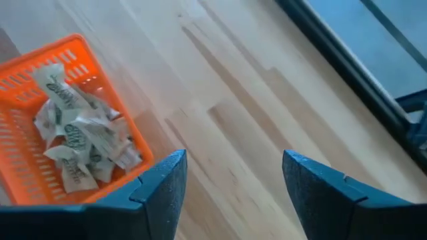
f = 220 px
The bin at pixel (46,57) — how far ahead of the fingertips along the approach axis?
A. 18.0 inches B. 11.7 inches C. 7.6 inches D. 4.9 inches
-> D. 4.9 inches
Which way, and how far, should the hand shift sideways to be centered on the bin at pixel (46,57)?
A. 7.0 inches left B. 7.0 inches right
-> A. 7.0 inches left
